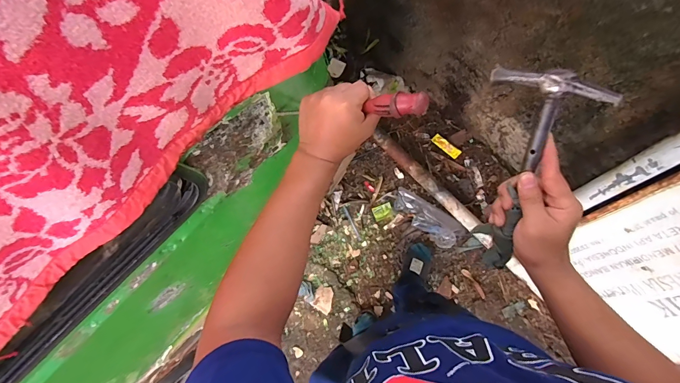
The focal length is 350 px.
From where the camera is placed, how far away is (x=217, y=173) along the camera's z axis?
49.7 centimetres

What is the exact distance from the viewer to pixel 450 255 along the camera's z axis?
1.345 m

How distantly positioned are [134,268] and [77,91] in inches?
11.65

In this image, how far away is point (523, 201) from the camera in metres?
0.372

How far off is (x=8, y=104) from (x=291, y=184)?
0.781ft

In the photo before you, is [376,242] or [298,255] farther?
[376,242]

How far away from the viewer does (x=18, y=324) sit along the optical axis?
41.0cm

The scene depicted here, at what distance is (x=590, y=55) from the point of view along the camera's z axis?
0.788m

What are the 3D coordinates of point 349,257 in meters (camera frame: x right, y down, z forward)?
(0.037, 0.263, 1.406)

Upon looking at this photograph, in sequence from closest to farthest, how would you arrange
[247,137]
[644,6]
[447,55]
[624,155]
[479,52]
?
[247,137] < [644,6] < [624,155] < [479,52] < [447,55]

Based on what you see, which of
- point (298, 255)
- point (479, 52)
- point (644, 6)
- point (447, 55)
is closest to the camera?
point (298, 255)

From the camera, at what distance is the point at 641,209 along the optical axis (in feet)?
2.772

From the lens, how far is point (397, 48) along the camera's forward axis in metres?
1.372

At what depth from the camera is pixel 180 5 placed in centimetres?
30.2

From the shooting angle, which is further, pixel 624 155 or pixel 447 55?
pixel 447 55

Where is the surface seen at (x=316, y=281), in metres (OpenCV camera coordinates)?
(-0.092, 0.353, 1.374)

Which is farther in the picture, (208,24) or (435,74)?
(435,74)

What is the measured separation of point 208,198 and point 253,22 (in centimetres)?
27.6

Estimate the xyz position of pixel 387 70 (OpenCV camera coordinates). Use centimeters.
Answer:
(20.2, -51.8, 149.8)

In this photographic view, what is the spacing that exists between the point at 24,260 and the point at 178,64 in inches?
10.44

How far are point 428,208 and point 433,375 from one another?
106.5cm

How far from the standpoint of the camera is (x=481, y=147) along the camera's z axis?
1.371 m

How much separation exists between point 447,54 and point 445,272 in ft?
2.576
